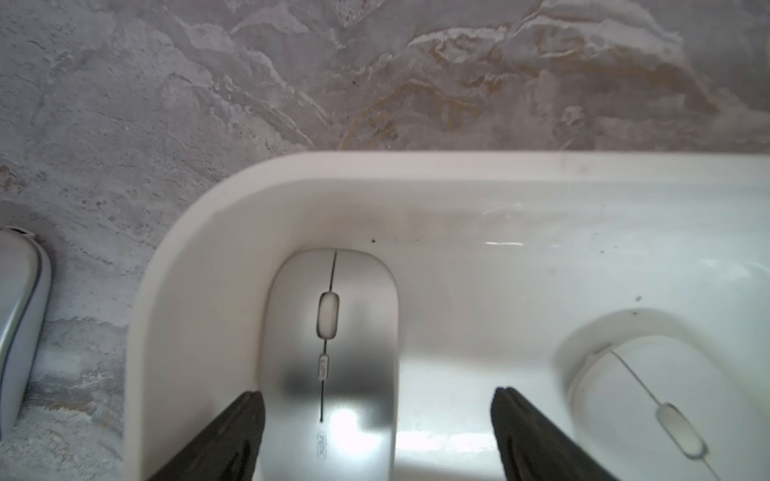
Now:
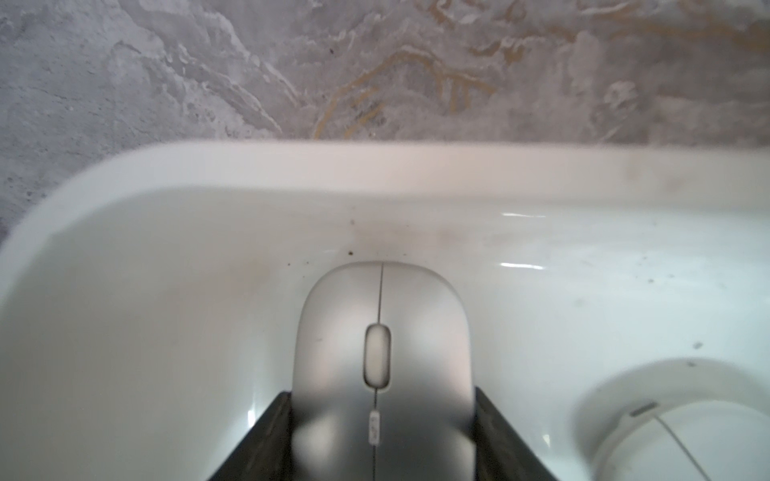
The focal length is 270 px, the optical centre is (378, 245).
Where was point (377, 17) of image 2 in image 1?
[389, 57]
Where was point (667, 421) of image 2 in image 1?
[618, 353]
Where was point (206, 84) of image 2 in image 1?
[249, 108]
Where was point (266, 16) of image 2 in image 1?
[300, 55]
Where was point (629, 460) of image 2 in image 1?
[593, 385]
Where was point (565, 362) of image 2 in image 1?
[544, 318]
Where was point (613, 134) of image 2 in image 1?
[569, 144]
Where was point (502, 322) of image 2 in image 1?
[494, 289]
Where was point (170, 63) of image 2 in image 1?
[217, 90]
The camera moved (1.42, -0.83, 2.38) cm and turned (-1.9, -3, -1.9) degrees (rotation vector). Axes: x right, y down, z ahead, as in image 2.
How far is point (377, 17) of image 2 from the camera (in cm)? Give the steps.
In image 1: (389, 57)
Lens distortion: small, but non-square pixels can throw off triangulation
Depth ~ 9.2 cm
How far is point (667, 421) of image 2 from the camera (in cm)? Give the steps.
In image 1: (618, 353)
Lens distortion: small, but non-square pixels can throw off triangulation
Depth ~ 8.1 cm
